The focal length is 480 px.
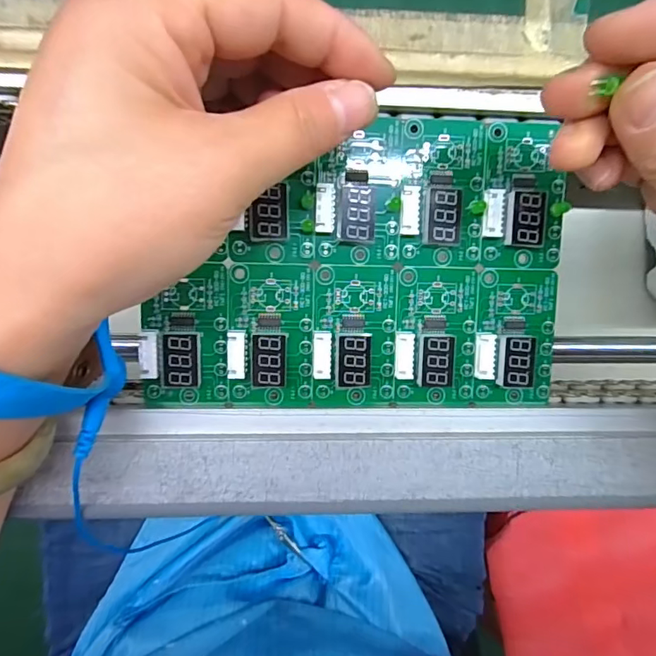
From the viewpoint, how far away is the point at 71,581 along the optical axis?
39.2 centimetres

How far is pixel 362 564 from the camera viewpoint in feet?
1.202

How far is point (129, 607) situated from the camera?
0.356 m

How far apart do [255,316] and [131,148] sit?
0.344 ft

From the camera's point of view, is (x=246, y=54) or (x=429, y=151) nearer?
(x=246, y=54)

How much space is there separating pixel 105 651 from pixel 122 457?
0.770 ft

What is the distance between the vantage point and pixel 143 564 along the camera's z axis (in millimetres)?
372

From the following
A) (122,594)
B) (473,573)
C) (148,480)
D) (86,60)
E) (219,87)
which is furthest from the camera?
(473,573)

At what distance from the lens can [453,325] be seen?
0.219 meters

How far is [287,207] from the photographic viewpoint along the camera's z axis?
0.657ft

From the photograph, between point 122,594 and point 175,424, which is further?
point 122,594

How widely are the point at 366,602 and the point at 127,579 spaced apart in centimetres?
18.1

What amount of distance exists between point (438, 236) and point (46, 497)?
199 millimetres

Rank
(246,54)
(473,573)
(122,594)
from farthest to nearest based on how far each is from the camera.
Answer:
(473,573), (122,594), (246,54)

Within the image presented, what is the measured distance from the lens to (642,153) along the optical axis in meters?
0.139

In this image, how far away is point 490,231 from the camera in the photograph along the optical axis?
21.1cm

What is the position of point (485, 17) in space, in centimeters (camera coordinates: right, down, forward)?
(6.2, -12.1, 18.9)

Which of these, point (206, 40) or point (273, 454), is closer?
point (206, 40)

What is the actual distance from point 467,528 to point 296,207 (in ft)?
1.116

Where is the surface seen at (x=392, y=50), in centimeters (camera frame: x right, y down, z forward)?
(2.5, -10.8, 18.8)

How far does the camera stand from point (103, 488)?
8.02 inches

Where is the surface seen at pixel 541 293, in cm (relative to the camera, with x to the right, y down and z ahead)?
(9.7, -1.6, 22.0)

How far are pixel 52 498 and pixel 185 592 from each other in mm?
178
